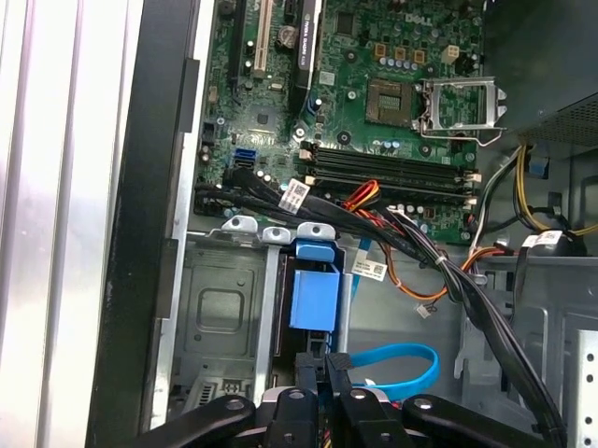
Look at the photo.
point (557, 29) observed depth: 11 inches
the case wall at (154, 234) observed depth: 6 inches
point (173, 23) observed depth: 6 inches
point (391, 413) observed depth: 4 inches
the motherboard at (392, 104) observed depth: 13 inches
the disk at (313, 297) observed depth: 7 inches
